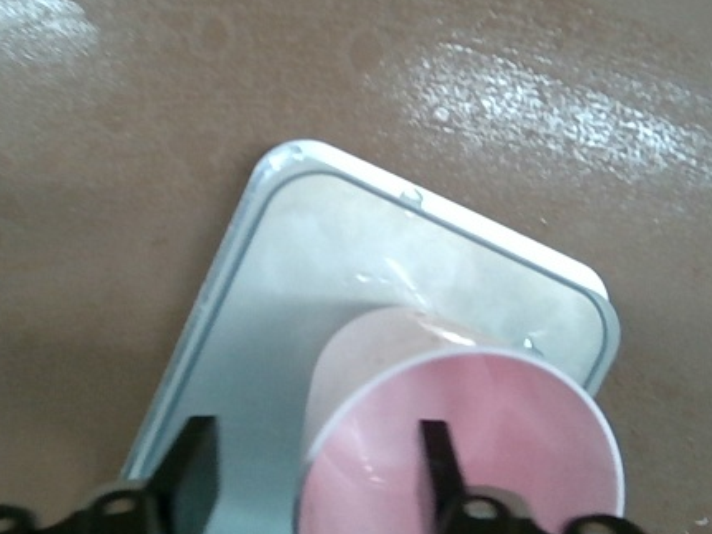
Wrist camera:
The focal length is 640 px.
- Lateral offset direction of the pink cup @ 526,429 relative to the TCP: left or right?
- Right.
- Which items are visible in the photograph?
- A cup, a tray, gripper fingers and a brown surface
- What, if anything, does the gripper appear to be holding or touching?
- Apparently a pink cup
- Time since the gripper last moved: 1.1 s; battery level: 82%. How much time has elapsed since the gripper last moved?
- 1.1 s
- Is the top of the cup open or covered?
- The top of the cup is open.
